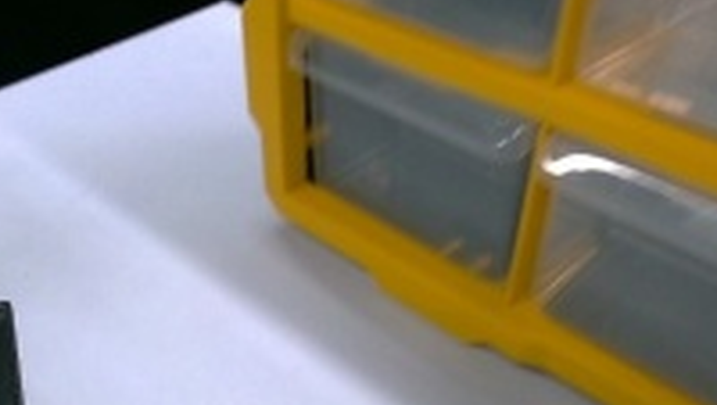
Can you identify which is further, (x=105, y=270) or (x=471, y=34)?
(x=105, y=270)

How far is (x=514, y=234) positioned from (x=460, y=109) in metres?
0.05

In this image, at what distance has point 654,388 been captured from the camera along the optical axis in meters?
0.28

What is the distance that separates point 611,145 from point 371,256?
0.13 m

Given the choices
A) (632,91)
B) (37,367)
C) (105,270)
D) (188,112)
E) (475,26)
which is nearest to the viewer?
(632,91)

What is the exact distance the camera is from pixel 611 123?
0.24m

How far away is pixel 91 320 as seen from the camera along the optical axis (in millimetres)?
335

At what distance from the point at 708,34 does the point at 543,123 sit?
0.182 ft

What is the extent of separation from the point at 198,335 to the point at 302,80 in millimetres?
119

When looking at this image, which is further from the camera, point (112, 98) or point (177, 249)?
point (112, 98)

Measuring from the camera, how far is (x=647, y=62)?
0.24 meters

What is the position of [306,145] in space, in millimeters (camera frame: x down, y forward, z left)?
(-26, 367, 25)

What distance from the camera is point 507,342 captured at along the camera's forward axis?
30.9 cm

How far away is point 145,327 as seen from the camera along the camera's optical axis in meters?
0.33

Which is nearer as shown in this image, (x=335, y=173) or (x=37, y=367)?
(x=37, y=367)

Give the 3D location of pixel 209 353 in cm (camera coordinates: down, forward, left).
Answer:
(6.3, 32.0, 6.3)

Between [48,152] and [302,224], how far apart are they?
0.571 feet

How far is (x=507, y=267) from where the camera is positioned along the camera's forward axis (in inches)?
12.15

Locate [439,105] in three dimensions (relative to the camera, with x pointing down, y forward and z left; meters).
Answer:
(-0.034, 0.286, -0.028)

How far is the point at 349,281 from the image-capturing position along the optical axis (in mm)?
358

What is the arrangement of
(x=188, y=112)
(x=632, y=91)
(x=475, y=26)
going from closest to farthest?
(x=632, y=91)
(x=475, y=26)
(x=188, y=112)

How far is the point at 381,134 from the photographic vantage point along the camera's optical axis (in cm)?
33.0

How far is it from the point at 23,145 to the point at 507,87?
0.31 metres
